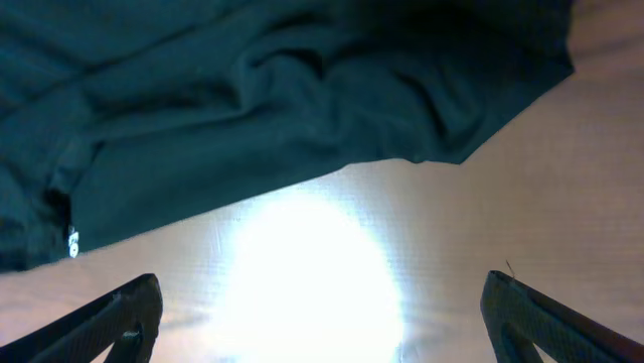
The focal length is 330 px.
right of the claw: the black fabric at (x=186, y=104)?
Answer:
No
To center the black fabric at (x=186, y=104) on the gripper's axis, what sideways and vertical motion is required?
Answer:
Left: 96 mm / up: 23 mm.
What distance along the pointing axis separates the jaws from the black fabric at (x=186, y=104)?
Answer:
About 162 mm.
